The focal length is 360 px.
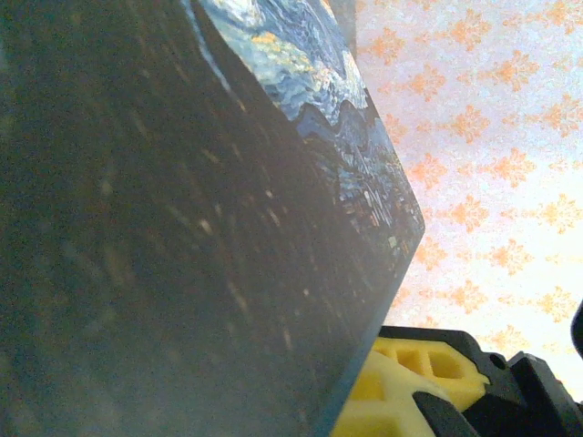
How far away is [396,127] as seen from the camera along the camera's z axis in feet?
2.017

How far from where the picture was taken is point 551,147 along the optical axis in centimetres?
52.9

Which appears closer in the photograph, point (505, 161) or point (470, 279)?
point (505, 161)

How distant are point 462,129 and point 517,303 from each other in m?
0.297

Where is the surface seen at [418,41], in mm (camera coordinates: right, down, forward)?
(215, -291, 581)

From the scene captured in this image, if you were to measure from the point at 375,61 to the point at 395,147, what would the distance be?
0.152 m

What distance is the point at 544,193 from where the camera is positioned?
21.33 inches

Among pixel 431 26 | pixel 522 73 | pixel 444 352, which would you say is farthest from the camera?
pixel 431 26

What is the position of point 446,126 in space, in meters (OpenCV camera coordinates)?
(0.261, -0.153, 0.583)

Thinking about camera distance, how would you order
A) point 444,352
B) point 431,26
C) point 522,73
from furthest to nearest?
point 431,26, point 522,73, point 444,352

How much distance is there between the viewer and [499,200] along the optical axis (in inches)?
22.34

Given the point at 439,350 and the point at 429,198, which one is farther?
the point at 429,198

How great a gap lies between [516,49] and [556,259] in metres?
0.325

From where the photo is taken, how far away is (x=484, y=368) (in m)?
0.128

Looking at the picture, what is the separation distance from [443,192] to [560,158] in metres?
0.168

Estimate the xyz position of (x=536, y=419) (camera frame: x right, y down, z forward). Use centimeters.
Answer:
(8.3, 6.6, 11.7)

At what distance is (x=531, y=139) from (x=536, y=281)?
223 mm

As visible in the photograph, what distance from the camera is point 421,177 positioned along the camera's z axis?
0.611m

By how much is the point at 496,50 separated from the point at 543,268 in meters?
0.345

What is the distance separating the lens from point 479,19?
1.778ft

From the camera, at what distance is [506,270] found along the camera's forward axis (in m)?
0.578

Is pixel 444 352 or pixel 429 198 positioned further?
pixel 429 198

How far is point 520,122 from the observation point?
54.0cm
